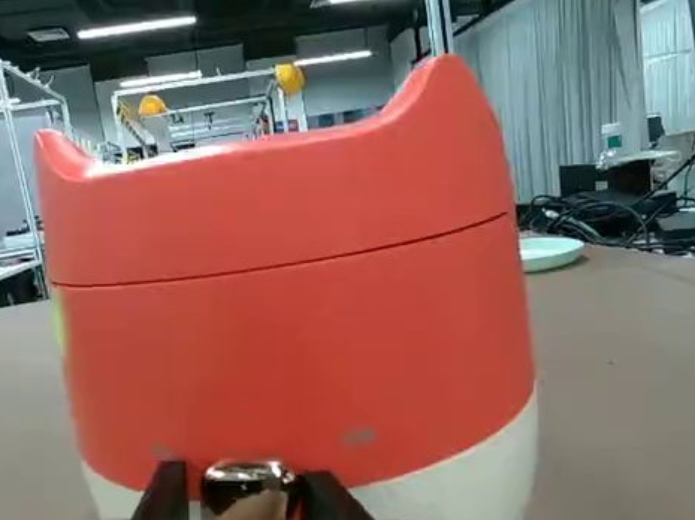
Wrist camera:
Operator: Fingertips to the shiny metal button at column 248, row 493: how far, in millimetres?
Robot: 8
